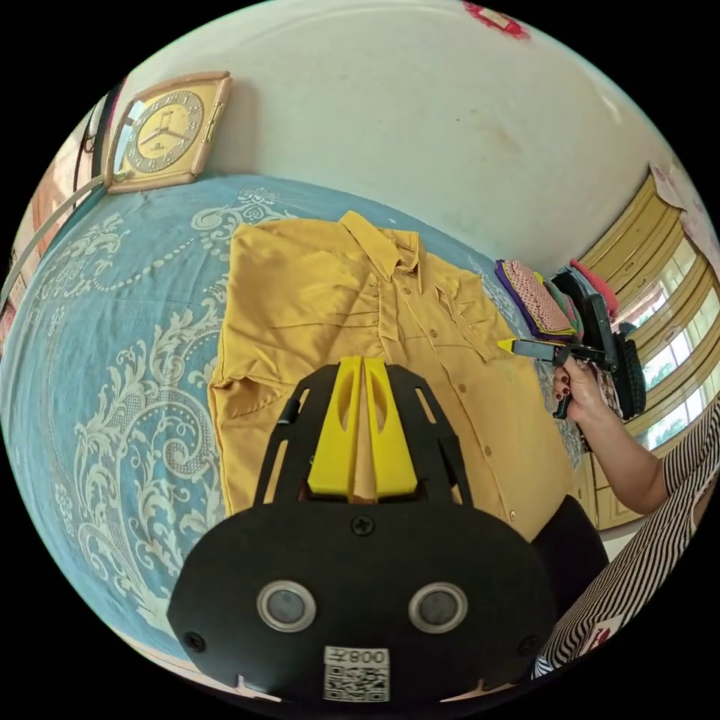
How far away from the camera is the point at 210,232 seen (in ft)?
1.193

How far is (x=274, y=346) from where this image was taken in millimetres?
292

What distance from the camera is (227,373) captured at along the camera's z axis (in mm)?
236

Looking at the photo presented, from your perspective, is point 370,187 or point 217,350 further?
point 370,187

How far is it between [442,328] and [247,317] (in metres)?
0.433

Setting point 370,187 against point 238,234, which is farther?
point 370,187

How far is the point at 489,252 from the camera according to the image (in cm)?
115.5

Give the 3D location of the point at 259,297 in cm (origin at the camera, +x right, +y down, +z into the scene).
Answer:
(-17.3, -11.9, 32.3)

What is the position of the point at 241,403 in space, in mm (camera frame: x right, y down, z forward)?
(-152, 46, 239)

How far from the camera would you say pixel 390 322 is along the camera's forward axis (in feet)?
1.399

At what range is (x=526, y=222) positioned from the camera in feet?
3.030

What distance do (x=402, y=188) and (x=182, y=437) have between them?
3.797 ft

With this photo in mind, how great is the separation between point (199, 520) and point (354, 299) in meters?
0.434

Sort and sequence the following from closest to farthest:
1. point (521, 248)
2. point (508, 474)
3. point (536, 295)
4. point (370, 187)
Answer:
point (508, 474)
point (370, 187)
point (536, 295)
point (521, 248)

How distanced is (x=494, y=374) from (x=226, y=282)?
0.659 meters

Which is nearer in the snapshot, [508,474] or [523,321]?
[508,474]

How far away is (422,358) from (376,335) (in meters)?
0.114

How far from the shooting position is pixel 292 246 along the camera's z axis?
417 millimetres

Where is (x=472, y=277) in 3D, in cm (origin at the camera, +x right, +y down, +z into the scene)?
(43.4, -34.9, 71.7)

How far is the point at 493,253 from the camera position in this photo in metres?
1.167

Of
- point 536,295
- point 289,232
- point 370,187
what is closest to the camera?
point 289,232

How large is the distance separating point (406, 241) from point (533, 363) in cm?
67.9

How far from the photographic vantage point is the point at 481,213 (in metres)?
0.896
